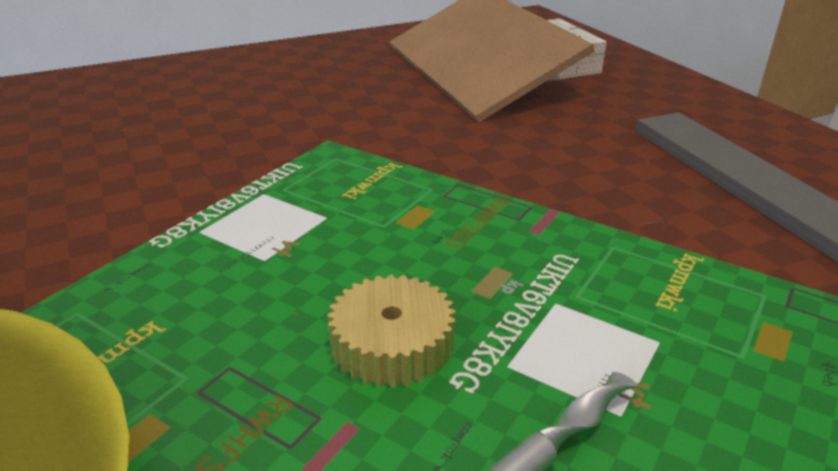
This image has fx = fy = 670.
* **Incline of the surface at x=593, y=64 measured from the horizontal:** 90°
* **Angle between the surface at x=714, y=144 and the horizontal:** 0°
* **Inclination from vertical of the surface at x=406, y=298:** 90°
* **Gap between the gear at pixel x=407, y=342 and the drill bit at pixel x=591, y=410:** 4.6cm
